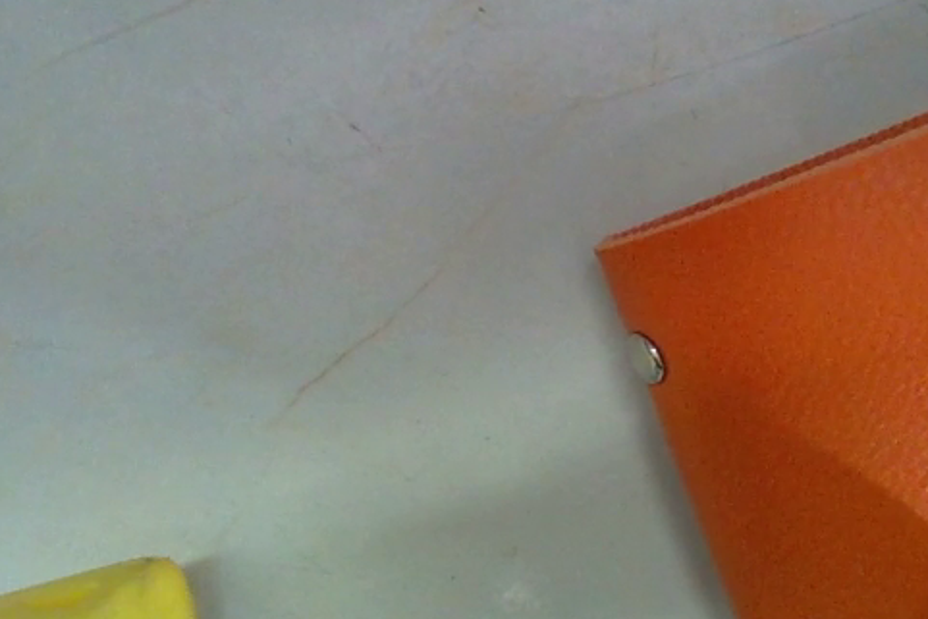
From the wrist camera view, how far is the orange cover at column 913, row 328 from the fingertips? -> 51 millimetres.
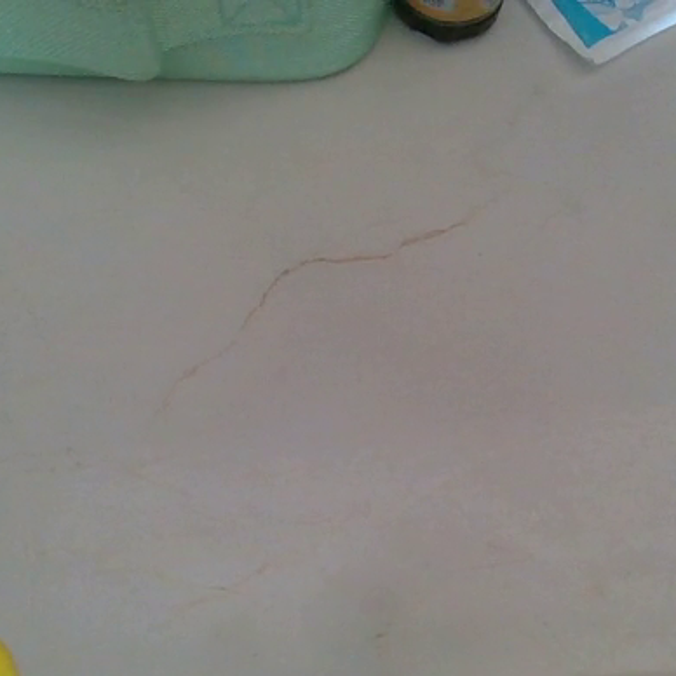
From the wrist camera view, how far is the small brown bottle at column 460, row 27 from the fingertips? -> 253 millimetres.
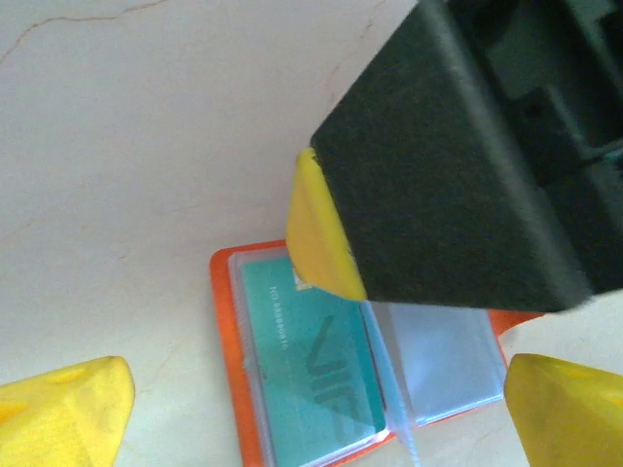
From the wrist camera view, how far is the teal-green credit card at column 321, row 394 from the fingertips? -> 83 millimetres.
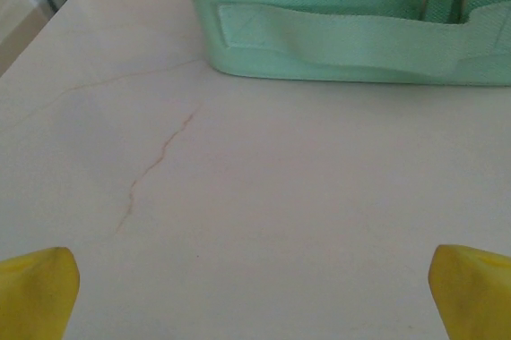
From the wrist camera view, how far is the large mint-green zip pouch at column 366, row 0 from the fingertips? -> 158 millimetres.
